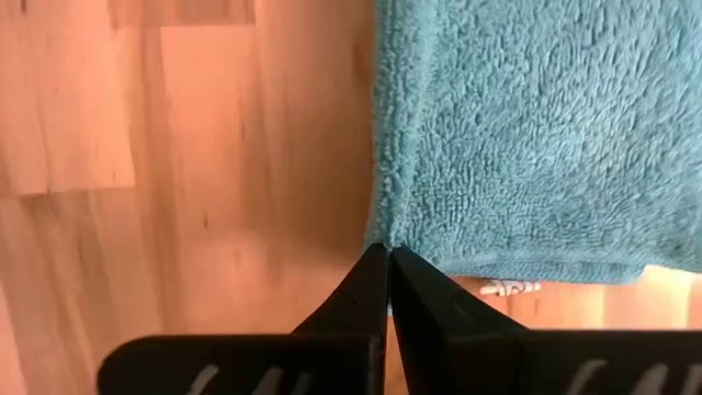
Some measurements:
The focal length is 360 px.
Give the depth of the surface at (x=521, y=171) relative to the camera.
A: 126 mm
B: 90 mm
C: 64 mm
A
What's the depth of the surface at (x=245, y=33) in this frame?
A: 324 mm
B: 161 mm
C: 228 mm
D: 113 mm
D
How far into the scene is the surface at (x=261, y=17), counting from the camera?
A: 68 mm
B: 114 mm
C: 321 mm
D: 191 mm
B
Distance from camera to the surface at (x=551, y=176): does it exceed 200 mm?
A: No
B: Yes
A
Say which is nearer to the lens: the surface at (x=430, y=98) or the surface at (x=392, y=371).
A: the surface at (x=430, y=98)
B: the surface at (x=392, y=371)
A
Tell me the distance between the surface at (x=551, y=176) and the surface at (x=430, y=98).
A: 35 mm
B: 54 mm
B
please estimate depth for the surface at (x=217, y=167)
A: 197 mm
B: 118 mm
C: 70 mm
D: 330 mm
B
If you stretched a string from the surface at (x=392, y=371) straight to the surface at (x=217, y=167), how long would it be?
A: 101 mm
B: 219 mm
A
